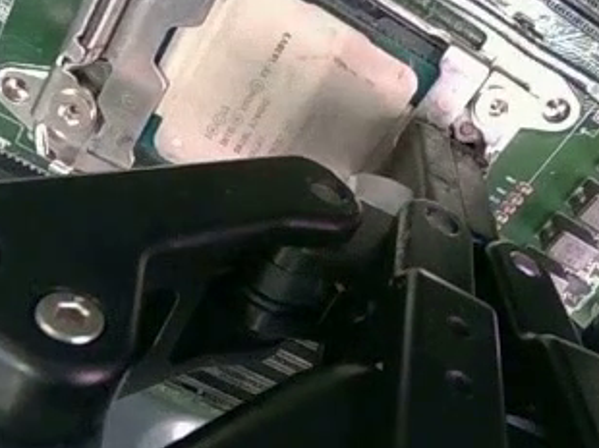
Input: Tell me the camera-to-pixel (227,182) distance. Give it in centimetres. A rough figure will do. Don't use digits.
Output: Eleven centimetres.
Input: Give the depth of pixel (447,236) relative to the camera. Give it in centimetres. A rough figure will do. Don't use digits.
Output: Twelve centimetres.
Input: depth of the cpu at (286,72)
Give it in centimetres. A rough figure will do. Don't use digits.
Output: Fifteen centimetres.
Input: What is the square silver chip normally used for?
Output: It runs a computer's instructions and does its calculations.
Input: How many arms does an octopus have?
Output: Eight arms
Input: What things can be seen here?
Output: A black gripper, a processor, a metal socket frame, screws and a green circuit board can be seen.
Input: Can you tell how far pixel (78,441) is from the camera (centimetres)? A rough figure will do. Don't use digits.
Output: Eight centimetres.
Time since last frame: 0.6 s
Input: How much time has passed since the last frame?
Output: 0.6 s
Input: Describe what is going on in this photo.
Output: A black mechanical gripper reaches over a green circuit board. Behind it, a square silver processor sits in a metal frame held by screws. The gripper's dark parts fill most of the lower half of the view.
